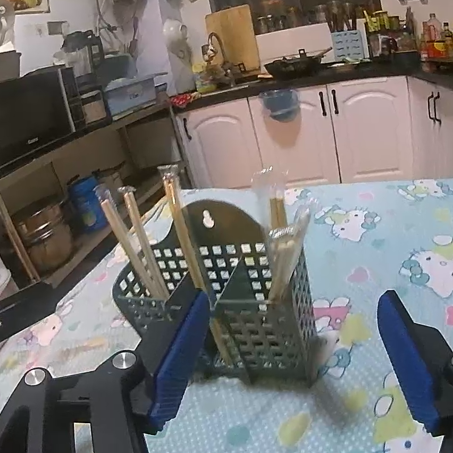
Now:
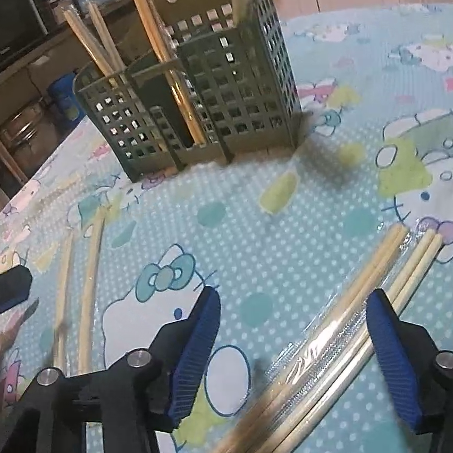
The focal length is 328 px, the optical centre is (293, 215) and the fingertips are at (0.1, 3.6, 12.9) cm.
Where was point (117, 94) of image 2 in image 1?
[155, 313]
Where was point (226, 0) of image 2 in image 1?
[260, 242]
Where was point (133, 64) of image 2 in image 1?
[173, 294]
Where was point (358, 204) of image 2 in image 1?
[355, 446]
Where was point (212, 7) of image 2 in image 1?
[247, 242]
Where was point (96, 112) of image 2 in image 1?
[134, 316]
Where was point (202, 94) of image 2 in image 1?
[234, 336]
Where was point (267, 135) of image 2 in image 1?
[287, 371]
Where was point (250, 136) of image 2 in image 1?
[272, 369]
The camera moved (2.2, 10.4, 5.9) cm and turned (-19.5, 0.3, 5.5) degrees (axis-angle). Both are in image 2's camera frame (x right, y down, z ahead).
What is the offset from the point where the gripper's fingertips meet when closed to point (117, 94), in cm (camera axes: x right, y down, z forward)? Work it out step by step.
In image 1: (155, 313)
Lens distortion: too large to triangulate
Depth by eye ≈ 22.5 cm
Right of the camera ≈ -14.3 cm
Down from the camera ≈ -9.8 cm
From the fingertips = (right, down, depth) − fingertips = (-14.3, -9.8, 22.5) − (0.1, 3.6, 12.9) = (-14.4, -13.4, 9.6) cm
Would closing now pinch that exact spot? no
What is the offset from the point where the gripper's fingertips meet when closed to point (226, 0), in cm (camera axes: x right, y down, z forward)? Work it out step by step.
In image 1: (260, 242)
Lens distortion: too large to triangulate
Depth by eye ≈ 22.6 cm
Right of the camera ≈ -5.6 cm
Down from the camera ≈ -17.9 cm
From the fingertips = (right, down, depth) − fingertips = (-5.6, -17.9, 22.6) − (0.1, 3.6, 12.9) = (-5.7, -21.5, 9.7) cm
Would closing now pinch that exact spot? no
